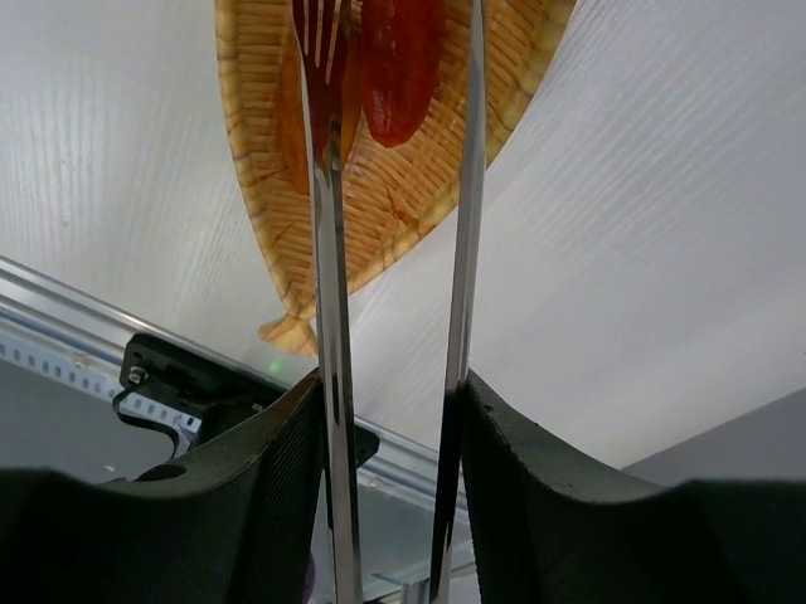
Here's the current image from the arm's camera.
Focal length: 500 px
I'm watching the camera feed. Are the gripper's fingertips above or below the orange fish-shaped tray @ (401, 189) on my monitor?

below

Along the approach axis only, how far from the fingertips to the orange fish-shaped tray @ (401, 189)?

~88 millimeters

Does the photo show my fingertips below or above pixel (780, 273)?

below

